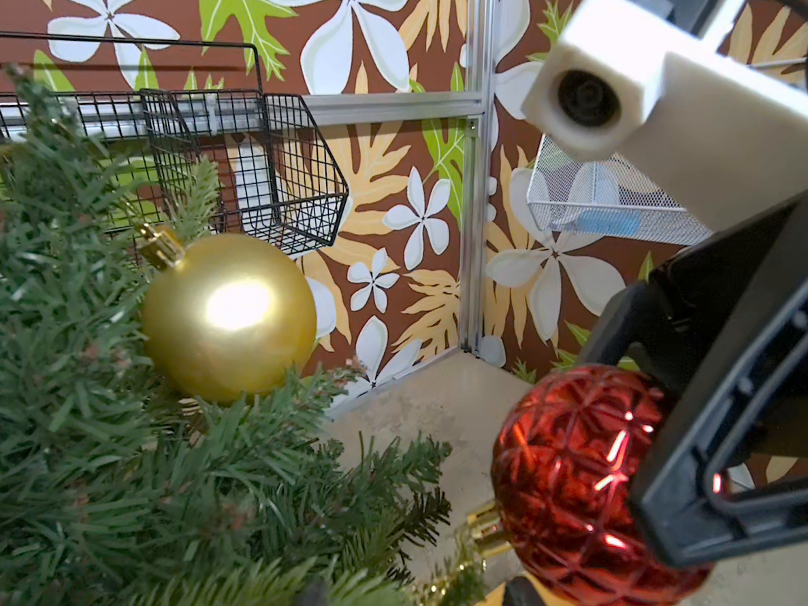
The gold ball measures 5.2 cm across.
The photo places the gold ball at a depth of 14.1 cm.
